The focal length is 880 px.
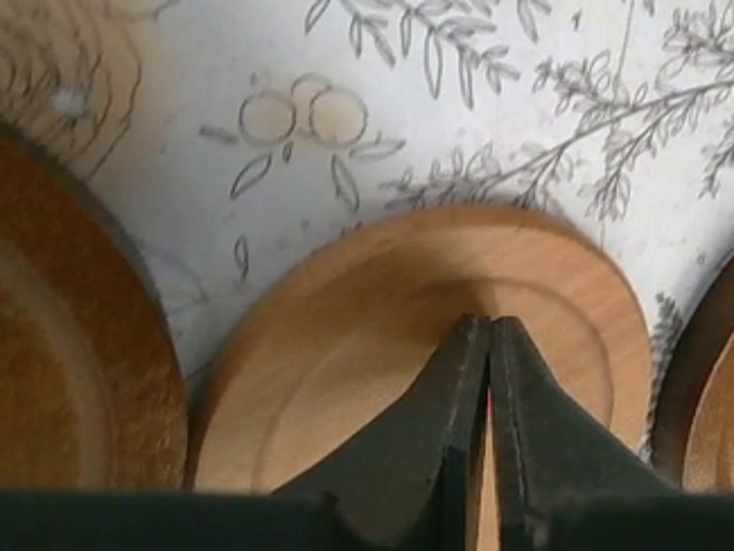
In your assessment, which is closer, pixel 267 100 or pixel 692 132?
pixel 267 100

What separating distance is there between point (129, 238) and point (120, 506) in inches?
3.92

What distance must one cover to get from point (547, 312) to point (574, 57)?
0.04 m

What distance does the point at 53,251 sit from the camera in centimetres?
11.9

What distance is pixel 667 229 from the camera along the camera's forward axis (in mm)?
164

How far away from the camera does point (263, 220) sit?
137 mm

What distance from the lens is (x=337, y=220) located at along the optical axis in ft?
0.46

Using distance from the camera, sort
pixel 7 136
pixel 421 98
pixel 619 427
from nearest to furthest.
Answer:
1. pixel 7 136
2. pixel 421 98
3. pixel 619 427

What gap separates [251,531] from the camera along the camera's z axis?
0.03 m

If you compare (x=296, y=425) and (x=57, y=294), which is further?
(x=296, y=425)

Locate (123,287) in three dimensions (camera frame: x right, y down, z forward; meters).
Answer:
(-0.032, 0.001, 0.124)

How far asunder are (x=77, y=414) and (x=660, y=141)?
106mm

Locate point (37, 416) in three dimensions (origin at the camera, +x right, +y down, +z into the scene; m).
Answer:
(-0.044, 0.019, 0.128)

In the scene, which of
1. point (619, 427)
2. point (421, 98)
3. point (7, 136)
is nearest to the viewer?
point (7, 136)

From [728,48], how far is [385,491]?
11.5 centimetres

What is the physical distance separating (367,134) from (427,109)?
0.035 feet

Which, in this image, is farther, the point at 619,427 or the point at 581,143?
the point at 619,427

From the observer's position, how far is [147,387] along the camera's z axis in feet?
0.43

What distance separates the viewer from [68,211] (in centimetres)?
11.8

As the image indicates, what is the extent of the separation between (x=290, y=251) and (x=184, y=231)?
16mm

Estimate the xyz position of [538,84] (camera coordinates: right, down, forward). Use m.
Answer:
(0.028, -0.032, 0.142)

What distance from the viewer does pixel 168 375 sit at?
13.2 centimetres

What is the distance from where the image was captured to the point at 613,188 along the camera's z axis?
15.6cm
